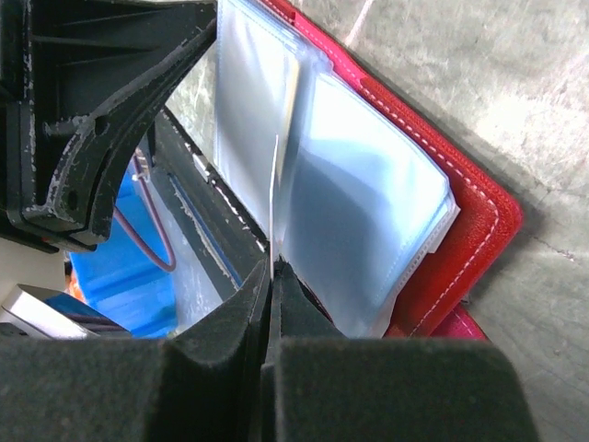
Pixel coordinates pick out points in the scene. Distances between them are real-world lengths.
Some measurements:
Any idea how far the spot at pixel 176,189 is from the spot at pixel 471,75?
Roughly 0.316 metres
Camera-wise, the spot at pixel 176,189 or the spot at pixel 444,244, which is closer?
The spot at pixel 444,244
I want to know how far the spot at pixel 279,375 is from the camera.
Roughly 0.031 metres
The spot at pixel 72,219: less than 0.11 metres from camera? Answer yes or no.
No
